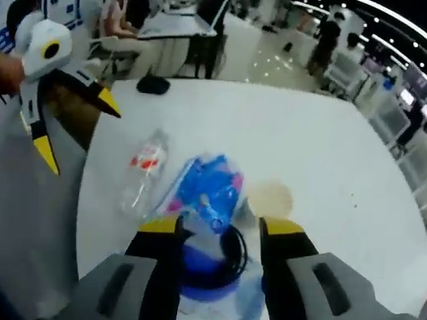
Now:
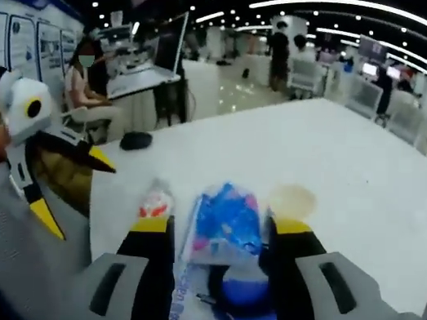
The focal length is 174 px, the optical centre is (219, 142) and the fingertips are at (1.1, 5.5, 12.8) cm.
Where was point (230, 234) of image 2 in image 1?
[205, 206]
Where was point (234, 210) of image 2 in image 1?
[220, 183]
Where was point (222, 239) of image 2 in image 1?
[193, 210]
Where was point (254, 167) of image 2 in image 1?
[254, 147]
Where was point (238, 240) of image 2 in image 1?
[210, 214]
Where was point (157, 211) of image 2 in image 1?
[148, 163]
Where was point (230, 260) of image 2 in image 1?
[196, 230]
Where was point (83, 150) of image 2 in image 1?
[94, 92]
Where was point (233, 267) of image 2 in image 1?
[198, 236]
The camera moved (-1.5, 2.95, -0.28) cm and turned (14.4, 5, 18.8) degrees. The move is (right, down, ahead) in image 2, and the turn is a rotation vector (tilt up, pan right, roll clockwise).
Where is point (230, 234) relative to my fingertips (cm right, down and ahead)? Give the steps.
Same point in image 1: (205, 206)
Lens distortion: too large to triangulate
Depth: about 20.4 cm
Right of the camera: about 1.4 cm
Down from the camera: about 12.0 cm
Offset = (right, down, depth) - fingertips = (1.4, 12.0, 20.4) - (1.1, 5.5, 12.8) = (0.3, 6.5, 7.6) cm
Would the fingertips close on that exact spot? no
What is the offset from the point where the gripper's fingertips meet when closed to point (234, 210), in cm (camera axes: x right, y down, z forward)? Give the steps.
Same point in image 1: (220, 183)
Lens distortion: too large to triangulate
Depth: about 24.7 cm
Right of the camera: about 2.3 cm
Down from the camera: about 10.1 cm
Offset = (right, down, depth) - fingertips = (2.3, 10.1, 24.7) - (1.1, 5.5, 12.8) = (1.2, 4.6, 11.9) cm
Would the fingertips close on that exact spot? no
